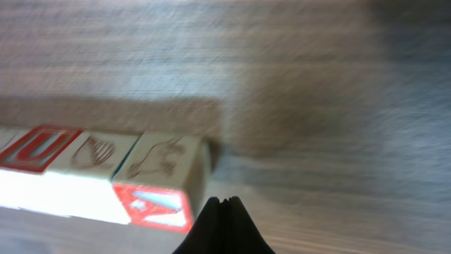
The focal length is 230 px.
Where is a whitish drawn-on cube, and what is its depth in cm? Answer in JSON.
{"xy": [158, 180], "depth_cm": 8.4}
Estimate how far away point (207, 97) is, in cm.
8.9
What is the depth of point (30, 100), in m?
0.108
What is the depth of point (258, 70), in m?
0.078
